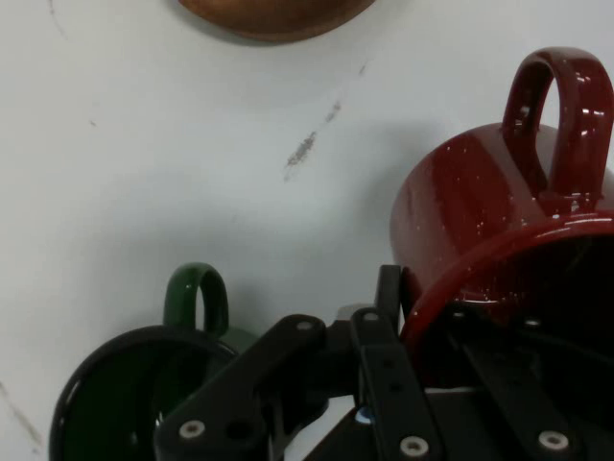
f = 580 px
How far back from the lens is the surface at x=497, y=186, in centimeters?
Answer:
16.3 centimeters.
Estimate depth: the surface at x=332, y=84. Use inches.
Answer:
11.7 inches.
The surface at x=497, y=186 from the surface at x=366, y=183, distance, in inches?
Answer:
5.1 inches.
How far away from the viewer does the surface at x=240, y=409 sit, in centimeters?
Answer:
11.3 centimeters.
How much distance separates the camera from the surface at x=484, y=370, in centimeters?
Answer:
12.1 centimeters.
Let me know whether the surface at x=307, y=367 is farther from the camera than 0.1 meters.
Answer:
Yes.
